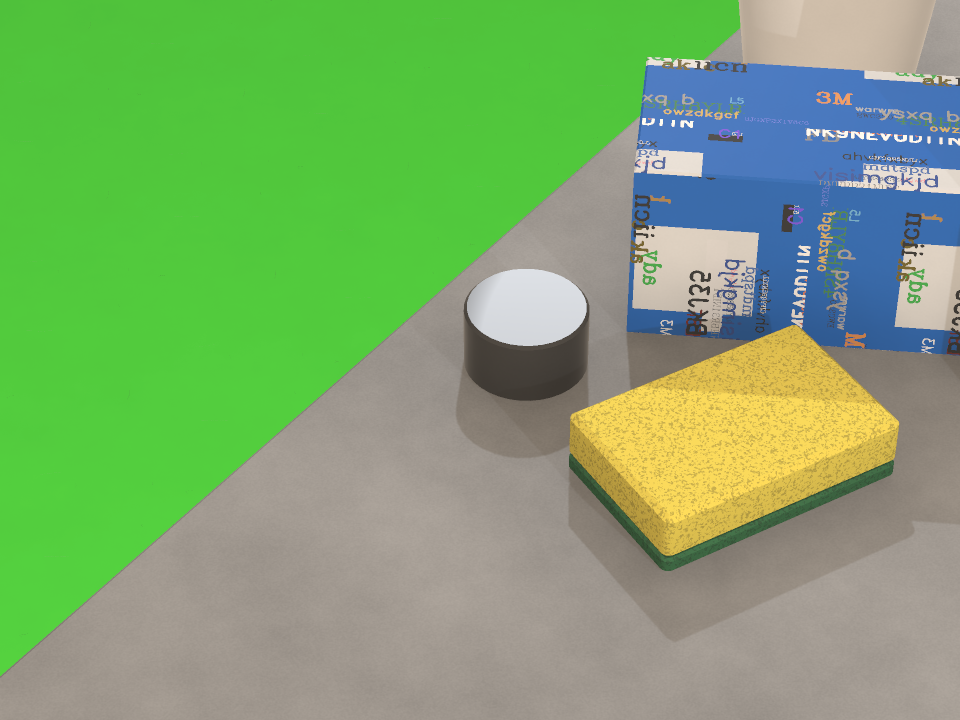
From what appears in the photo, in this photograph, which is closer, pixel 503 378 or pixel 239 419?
pixel 503 378

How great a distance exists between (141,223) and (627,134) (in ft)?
4.922

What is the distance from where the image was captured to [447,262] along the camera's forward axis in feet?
8.165

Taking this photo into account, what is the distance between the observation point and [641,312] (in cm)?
97.9

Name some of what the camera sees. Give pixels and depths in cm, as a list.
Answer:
- sponge [731,446]: 90.6 cm

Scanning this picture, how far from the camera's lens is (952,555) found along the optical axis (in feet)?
2.964

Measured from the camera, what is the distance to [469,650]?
0.872 metres

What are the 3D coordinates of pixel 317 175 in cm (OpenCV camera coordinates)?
(-15.0, -17.0, 258.4)

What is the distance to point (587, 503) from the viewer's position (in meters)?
0.921

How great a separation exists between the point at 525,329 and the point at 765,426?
0.299 feet

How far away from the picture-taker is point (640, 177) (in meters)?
0.940

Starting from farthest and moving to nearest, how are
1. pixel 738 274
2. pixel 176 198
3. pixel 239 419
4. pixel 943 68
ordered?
pixel 176 198
pixel 239 419
pixel 943 68
pixel 738 274

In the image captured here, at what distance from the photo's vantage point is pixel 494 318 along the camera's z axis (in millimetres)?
953

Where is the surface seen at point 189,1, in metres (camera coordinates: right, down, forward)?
(-0.290, -0.358, 2.799)

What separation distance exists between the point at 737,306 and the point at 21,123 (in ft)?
5.785

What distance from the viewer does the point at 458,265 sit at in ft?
8.154

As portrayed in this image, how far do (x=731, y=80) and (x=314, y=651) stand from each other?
257mm

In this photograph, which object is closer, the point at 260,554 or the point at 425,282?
the point at 260,554
